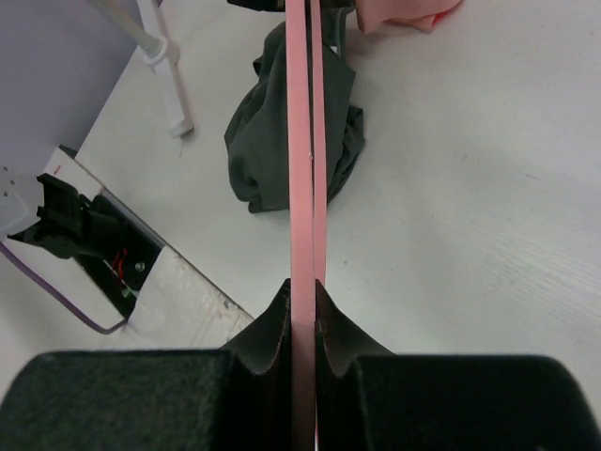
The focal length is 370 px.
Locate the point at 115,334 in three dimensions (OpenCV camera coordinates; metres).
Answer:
(-0.278, 0.148, 0.528)

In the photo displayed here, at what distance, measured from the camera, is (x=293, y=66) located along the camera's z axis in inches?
4.53

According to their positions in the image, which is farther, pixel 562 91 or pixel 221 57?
pixel 221 57

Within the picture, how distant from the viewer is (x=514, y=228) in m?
0.33

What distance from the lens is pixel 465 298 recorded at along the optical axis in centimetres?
33.8

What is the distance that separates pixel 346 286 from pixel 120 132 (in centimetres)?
50.7

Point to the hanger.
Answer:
(302, 141)

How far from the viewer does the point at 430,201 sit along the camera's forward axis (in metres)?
0.37

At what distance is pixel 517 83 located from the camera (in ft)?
1.18

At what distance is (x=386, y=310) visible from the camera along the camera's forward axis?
1.206 ft

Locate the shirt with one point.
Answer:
[282,132]

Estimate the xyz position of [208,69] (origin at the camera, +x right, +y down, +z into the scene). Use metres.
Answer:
(-0.157, -0.253, 0.577)

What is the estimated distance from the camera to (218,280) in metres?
0.47

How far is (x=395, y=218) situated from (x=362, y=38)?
0.779 feet

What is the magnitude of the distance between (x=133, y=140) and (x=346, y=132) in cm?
40.8

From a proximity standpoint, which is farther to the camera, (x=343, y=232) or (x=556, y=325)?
(x=343, y=232)

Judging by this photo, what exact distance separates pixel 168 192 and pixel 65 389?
559 millimetres

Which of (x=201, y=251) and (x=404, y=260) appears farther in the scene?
(x=201, y=251)

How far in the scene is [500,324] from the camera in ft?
1.05
